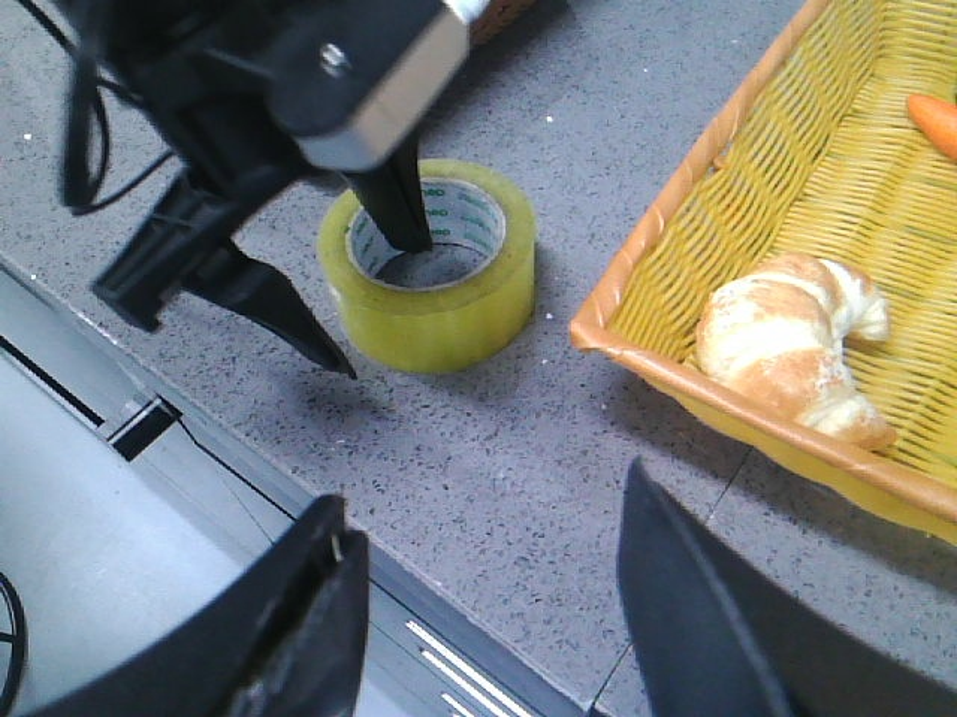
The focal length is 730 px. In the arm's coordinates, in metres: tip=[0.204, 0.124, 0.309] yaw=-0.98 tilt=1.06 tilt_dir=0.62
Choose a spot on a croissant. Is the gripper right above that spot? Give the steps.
Croissant: at (793, 351)
Spot straight below the gripper: below the image
Error right in the image ≈ 0.115 m
Error up in the image ≈ 0.134 m
Image right, in the arm's axes = (cos(yaw), sin(yaw)) = (cos(-0.98), sin(-0.98)) = (0.557, -0.830)
Image up, in the arm's axes = (-sin(yaw), cos(yaw)) = (0.830, 0.557)
Move = error right × image right + error up × image up = 0.115 × (0.557, -0.830) + 0.134 × (0.830, 0.557) = (0.175, -0.021) m
New position = tip + move = (0.204, 0.124) + (0.175, -0.021) = (0.379, 0.103) m
Length of the move = √(0.175² + (-0.021)²) = 0.176 m
Lined up (within 0.02 m)? 0.176 ≥ 0.02, so no
